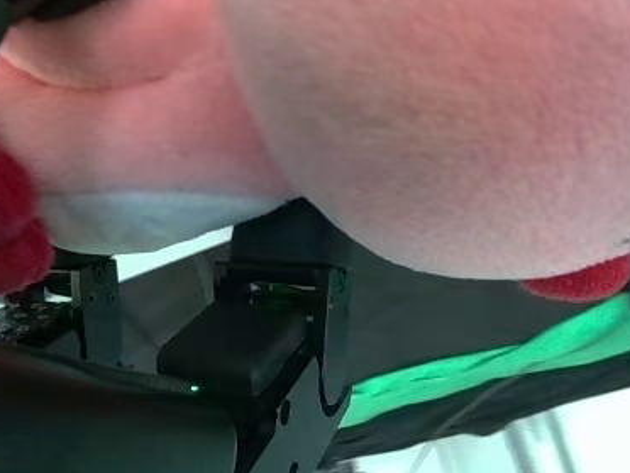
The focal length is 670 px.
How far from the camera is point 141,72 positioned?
0.088 metres

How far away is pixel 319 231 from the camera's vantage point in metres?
0.128

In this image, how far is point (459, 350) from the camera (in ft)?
2.487

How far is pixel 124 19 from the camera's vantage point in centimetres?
8.4

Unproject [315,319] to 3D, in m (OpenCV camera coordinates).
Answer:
(0.000, 0.015, 0.125)

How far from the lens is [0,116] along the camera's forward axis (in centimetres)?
8.9

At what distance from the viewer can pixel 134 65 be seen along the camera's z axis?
0.288 feet

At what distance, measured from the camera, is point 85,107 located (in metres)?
0.090

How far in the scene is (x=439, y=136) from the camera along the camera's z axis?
7.6 cm

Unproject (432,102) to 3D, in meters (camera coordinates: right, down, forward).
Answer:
(0.013, -0.015, 0.074)

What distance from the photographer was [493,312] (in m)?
0.731
